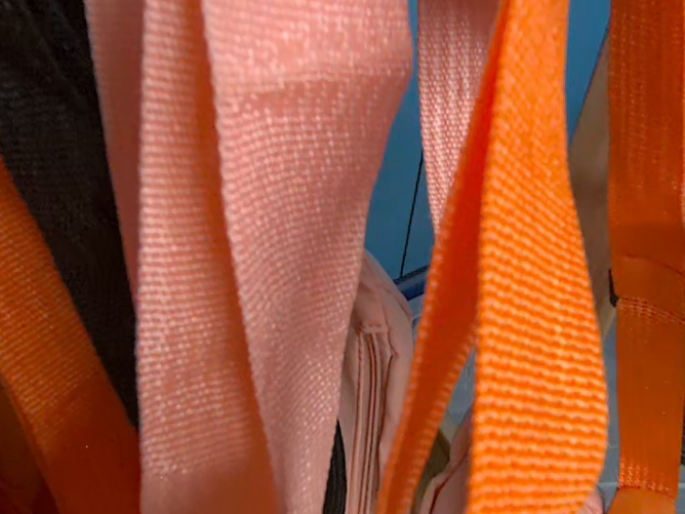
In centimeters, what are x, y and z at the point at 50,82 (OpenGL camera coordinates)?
(-5.1, 2.9, -13.3)

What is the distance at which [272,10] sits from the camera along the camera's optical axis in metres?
0.099

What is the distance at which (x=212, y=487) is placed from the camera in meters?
0.125

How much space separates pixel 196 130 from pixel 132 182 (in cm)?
1.9

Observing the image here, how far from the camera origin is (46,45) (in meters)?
0.131

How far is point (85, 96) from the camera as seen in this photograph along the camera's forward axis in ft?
0.443

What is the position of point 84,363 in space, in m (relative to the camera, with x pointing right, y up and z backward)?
(-0.055, -0.022, -0.158)

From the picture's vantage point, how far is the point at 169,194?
0.107m

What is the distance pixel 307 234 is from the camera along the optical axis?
4.49 inches

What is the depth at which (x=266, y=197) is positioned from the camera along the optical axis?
10.7 centimetres

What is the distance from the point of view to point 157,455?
122mm

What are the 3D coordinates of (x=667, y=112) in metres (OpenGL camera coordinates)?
(0.083, 0.035, -0.170)

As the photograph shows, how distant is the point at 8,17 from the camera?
0.422 ft
